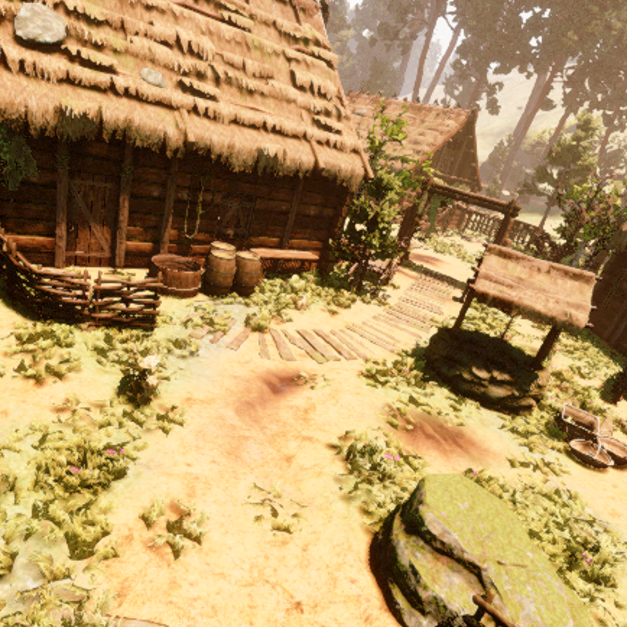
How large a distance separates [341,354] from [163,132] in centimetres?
645

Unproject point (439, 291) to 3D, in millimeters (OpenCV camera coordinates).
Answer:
(4764, -759, 18538)

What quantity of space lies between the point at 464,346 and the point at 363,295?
4165 millimetres

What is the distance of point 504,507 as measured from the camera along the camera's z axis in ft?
18.4

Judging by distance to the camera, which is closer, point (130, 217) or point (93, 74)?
point (93, 74)

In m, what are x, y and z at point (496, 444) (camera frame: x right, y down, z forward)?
(3.29, 2.43, 8.62)

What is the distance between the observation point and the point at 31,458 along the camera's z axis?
5.00 metres

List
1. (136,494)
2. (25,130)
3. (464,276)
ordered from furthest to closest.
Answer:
(464,276) → (25,130) → (136,494)

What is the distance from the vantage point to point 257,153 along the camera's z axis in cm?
1237

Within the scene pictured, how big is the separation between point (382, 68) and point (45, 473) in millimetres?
70666

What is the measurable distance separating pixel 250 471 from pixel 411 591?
8.23 ft

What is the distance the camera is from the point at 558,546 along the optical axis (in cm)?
639

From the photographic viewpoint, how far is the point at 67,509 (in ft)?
15.0

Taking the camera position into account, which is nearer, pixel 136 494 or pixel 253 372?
pixel 136 494

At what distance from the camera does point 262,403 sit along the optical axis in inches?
307

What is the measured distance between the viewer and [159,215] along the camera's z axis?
11756 millimetres

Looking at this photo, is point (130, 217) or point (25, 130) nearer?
point (25, 130)

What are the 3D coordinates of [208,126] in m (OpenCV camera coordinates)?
(-2.60, -4.49, 11.51)

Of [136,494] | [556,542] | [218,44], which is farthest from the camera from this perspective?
[218,44]

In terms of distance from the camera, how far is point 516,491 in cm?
739

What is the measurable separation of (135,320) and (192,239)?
15.1 feet

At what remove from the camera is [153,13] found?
11572 mm

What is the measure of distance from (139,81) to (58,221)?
11.9 ft
